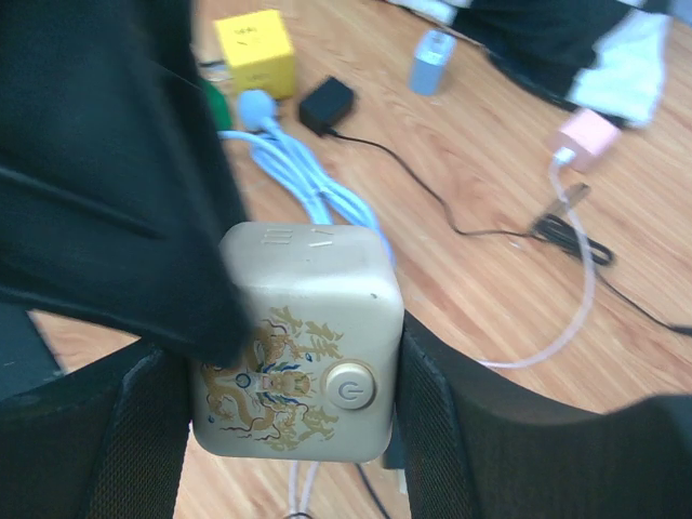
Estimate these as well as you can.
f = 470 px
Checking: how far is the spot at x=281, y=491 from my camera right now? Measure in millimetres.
323 mm
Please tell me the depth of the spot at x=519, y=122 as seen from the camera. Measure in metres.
0.465 m
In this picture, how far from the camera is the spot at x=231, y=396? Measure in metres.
0.117 m
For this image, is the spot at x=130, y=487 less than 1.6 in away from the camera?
No
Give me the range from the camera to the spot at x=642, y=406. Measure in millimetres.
41 mm
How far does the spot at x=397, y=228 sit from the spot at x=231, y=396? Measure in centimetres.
30.9 cm
